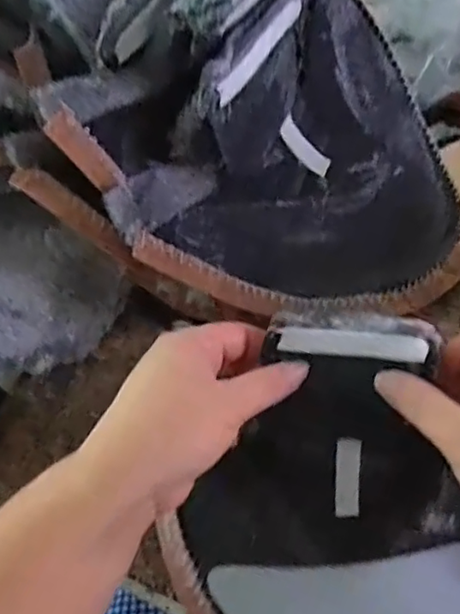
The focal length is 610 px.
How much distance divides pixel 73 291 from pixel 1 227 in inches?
2.18

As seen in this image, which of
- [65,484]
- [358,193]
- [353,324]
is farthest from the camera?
[358,193]

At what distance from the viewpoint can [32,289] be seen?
0.399 m

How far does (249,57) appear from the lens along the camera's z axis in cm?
35.3

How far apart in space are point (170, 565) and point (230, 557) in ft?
0.114

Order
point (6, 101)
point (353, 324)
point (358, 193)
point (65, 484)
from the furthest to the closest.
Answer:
point (358, 193)
point (6, 101)
point (353, 324)
point (65, 484)

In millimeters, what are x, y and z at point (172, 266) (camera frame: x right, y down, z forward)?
(-33, -22, 372)

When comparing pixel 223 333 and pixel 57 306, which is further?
pixel 57 306

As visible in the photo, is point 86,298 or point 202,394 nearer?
point 202,394

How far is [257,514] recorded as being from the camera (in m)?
0.319

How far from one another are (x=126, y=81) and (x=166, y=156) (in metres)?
0.045

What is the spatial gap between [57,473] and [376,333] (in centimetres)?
16.4

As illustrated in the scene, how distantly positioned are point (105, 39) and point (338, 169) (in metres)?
0.164

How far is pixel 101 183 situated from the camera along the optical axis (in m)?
0.357

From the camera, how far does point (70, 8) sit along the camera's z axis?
0.360 m

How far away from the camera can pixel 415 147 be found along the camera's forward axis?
446mm

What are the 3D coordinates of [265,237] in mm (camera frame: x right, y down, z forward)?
(23, -42, 399)

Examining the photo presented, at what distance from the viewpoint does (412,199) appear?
42.7 cm

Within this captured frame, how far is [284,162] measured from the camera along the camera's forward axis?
414mm

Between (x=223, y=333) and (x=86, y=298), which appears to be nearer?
(x=223, y=333)

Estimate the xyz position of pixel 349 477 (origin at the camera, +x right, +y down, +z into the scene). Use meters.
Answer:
(0.065, 0.092, 0.317)

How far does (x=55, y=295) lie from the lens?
0.401m

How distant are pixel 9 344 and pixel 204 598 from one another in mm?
198
